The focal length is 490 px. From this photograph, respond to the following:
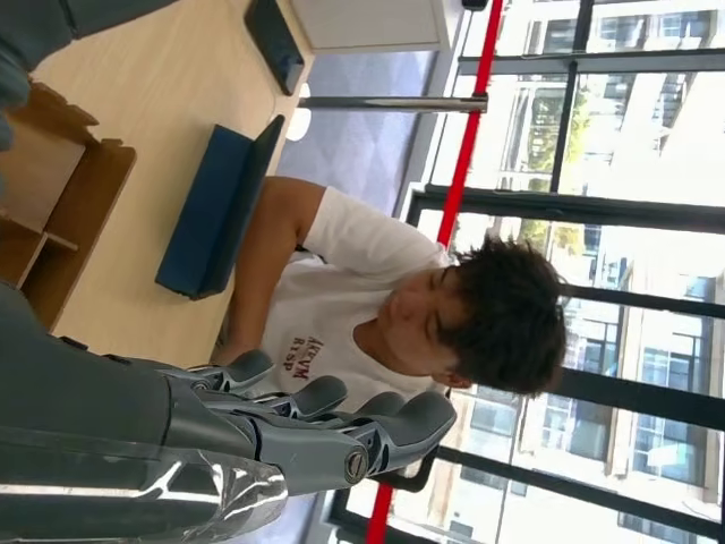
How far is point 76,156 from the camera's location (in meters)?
0.41

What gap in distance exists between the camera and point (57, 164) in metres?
0.39

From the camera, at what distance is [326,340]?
893mm

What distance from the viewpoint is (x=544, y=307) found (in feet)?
2.03

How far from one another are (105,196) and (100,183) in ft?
0.06

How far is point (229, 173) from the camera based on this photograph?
0.67m

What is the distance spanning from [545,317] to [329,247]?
0.36 meters

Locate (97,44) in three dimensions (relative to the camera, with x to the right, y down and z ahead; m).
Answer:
(-0.279, -0.240, 0.493)

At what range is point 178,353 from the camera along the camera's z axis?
2.187ft

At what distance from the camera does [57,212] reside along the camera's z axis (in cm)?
38.7

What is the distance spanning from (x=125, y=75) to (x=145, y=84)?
0.097ft

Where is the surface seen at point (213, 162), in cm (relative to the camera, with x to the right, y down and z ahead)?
(-20.6, -15.1, 66.0)

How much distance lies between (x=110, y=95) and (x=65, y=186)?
16.8 cm

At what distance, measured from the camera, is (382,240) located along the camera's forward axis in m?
0.82

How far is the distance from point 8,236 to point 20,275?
4.8 centimetres

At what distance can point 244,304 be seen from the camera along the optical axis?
792mm

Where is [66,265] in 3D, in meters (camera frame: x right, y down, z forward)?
(-0.227, -0.005, 0.355)
